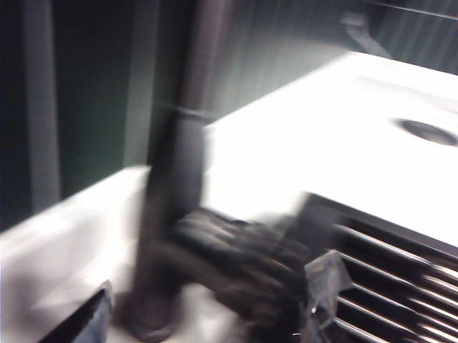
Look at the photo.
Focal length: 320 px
What is the distance that the fingertips are from the lever at pixel column 237, row 264? (Unit: millimetres) Format: JSON
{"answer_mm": 53}

